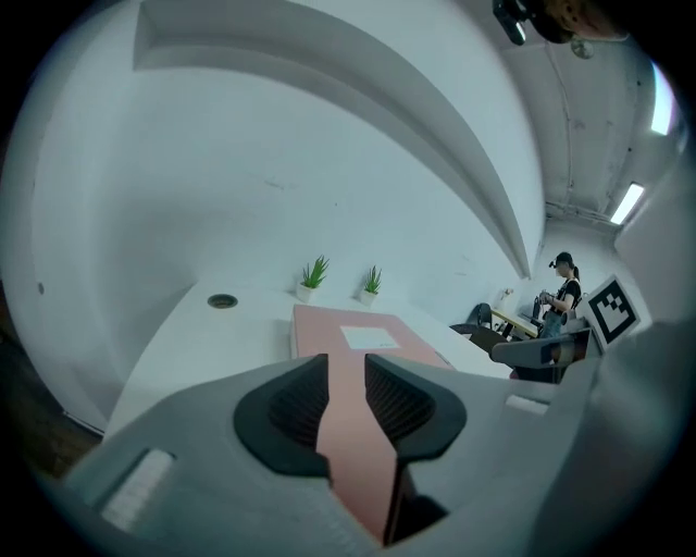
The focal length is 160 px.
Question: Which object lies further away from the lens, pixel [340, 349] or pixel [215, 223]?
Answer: Pixel [215, 223]

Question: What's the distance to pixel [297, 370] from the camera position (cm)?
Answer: 8.2 centimetres

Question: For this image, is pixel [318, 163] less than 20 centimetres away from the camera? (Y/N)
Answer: N

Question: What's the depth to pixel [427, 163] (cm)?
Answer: 55.5 centimetres

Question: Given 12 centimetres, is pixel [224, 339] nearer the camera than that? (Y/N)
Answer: N

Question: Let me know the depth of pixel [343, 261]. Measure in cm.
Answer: 53.0 centimetres

